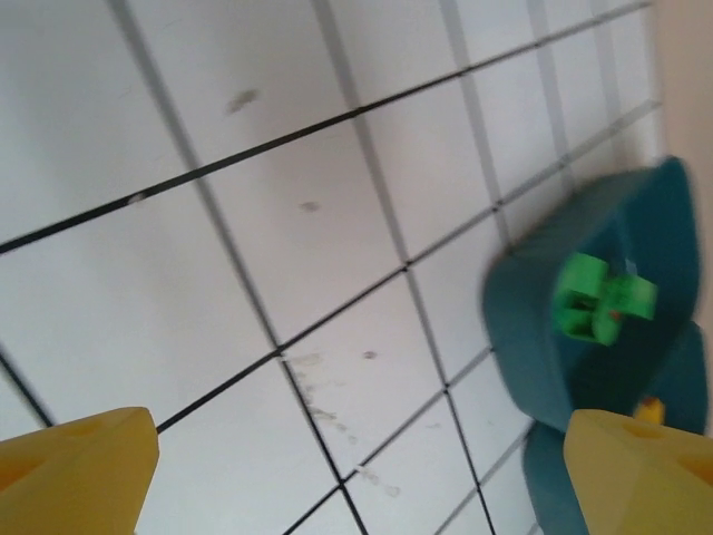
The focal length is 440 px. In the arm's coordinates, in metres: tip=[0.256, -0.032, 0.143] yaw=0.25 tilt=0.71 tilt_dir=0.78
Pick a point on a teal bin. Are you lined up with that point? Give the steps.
Teal bin: at (630, 220)
Where the gripper would land if it went straight down: (179, 313)
Gap right in the image ≈ 0.417 m
Gap up in the image ≈ 0.041 m
Image right, in the arm's axes = (cos(yaw), sin(yaw)) = (cos(0.25), sin(0.25)) = (0.969, 0.247)
Image up, in the arm's axes = (-sin(yaw), cos(yaw)) = (-0.247, 0.969)
Move = gap right · image right + gap up · image up = 0.417 · (0.969, 0.247) + 0.041 · (-0.247, 0.969) = (0.394, 0.143) m
New position = tip + move = (0.256, -0.032) + (0.394, 0.143) = (0.650, 0.111) m
Distance to move = √(0.394² + 0.143²) = 0.419 m
Lined up (within 0.02 m)? 0.419 ≥ 0.02, so no
